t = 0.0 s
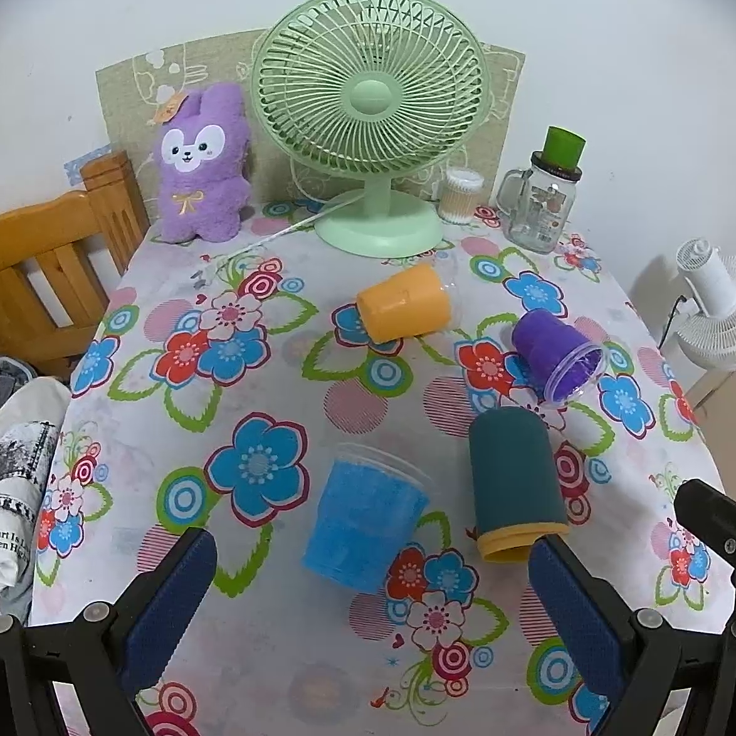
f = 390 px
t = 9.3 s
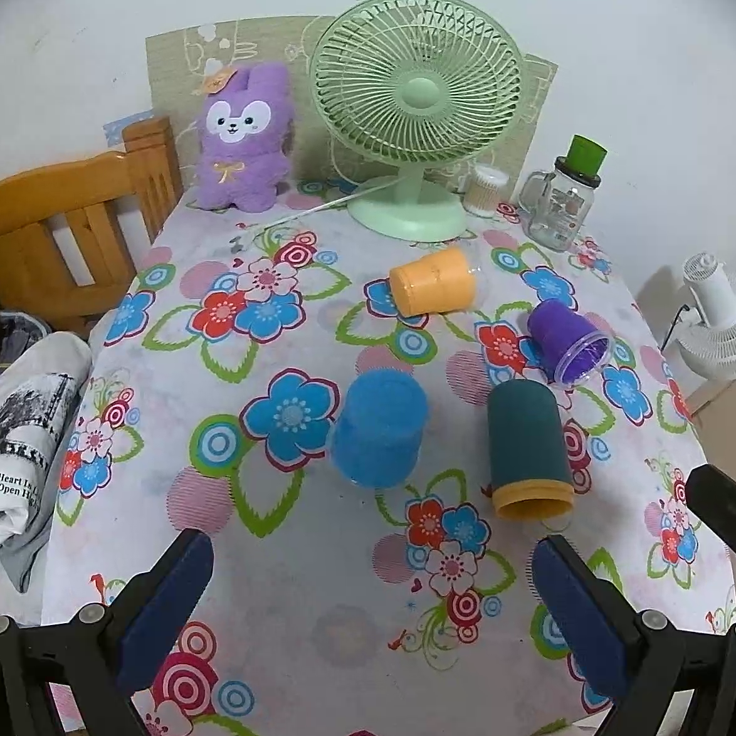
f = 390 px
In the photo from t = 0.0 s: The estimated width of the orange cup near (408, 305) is 8.1 cm.
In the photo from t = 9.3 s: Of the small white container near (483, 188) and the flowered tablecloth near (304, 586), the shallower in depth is the flowered tablecloth.
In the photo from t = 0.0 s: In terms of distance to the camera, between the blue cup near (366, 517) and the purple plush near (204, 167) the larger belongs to the purple plush.
